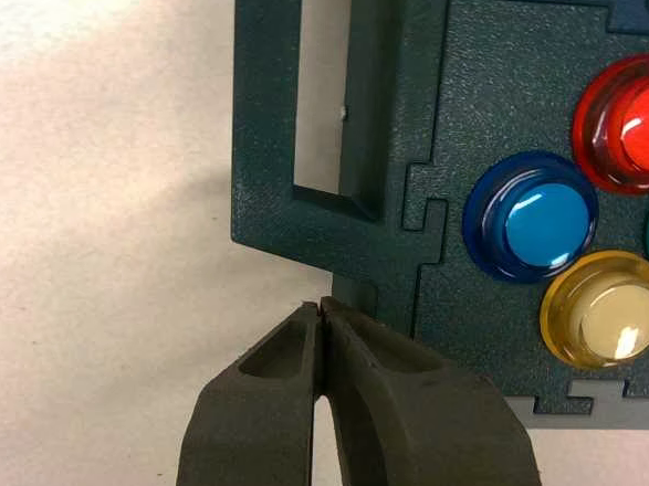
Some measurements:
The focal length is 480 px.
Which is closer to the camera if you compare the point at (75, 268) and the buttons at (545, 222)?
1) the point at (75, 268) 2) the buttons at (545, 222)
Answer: 2) the buttons at (545, 222)
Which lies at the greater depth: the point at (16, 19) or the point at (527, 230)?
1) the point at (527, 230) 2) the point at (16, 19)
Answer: 2) the point at (16, 19)
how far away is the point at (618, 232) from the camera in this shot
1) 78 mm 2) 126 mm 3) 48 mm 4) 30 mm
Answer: 2) 126 mm
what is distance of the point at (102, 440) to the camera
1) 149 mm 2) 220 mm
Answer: 2) 220 mm
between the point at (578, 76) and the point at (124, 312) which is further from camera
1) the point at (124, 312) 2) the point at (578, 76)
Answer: 1) the point at (124, 312)
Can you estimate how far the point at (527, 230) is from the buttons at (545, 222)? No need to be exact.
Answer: 5 mm
